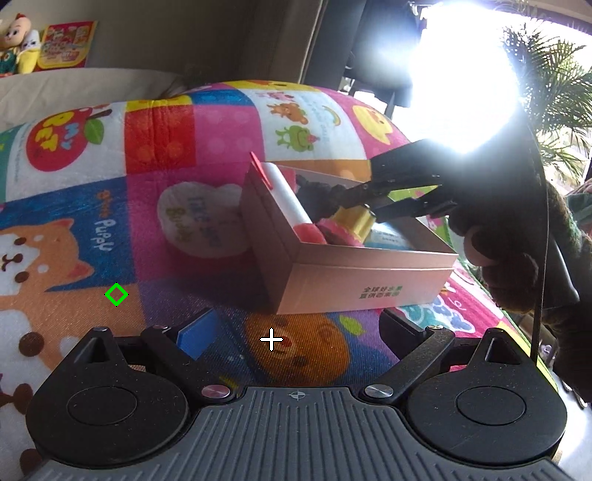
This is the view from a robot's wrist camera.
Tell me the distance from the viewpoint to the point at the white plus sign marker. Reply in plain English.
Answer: Roughly 197 mm.
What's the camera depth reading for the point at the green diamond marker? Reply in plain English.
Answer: Maybe 183 mm.
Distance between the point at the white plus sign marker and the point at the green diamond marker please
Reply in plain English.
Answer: roughly 128 mm
